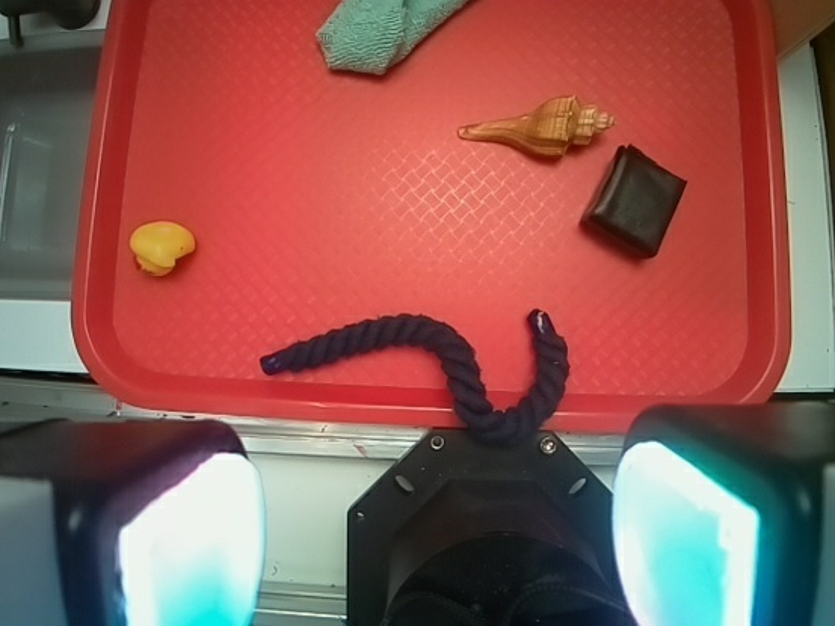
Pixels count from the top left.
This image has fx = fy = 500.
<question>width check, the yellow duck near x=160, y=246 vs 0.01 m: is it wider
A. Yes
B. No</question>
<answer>A. Yes</answer>
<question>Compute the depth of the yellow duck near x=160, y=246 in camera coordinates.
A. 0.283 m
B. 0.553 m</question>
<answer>A. 0.283 m</answer>
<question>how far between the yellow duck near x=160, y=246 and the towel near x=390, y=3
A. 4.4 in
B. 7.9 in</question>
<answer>B. 7.9 in</answer>
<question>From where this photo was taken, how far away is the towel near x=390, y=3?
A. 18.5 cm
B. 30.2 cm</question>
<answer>B. 30.2 cm</answer>
